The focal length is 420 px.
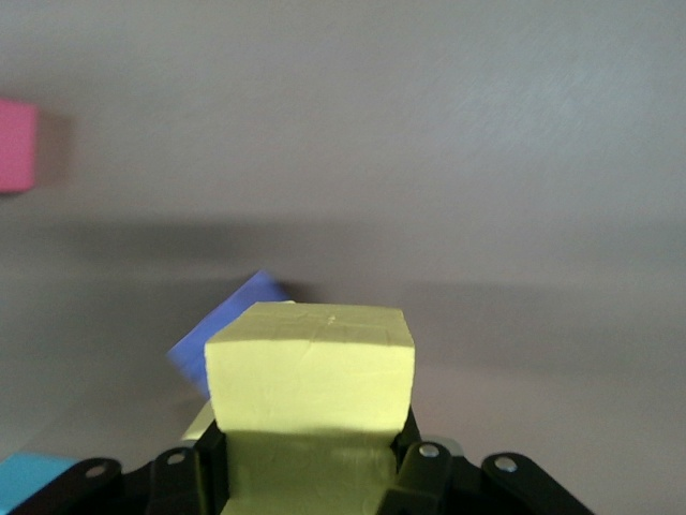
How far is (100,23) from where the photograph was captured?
27.4cm

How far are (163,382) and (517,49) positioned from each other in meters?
0.348

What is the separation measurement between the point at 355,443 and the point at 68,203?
28.8 centimetres

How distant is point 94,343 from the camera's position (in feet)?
1.067

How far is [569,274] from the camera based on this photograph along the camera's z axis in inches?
11.22

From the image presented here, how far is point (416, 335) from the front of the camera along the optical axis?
304 mm

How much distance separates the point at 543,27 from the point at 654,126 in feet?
0.309

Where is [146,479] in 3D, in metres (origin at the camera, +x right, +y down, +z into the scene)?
(-0.053, 0.058, 0.109)

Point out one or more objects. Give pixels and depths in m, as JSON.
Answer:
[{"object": "yellow block", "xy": [312, 369], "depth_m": 0.122}]

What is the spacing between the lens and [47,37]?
278 mm

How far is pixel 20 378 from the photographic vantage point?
33.8 cm

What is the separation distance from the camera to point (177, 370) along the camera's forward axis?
32.5cm

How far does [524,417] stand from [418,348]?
0.322ft

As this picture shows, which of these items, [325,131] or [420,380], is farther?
[420,380]

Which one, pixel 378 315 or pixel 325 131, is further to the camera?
pixel 325 131

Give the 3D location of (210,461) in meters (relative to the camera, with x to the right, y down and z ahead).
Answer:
(-0.038, 0.057, 0.115)

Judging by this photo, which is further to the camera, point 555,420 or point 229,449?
point 555,420

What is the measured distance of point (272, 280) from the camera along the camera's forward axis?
0.988ft
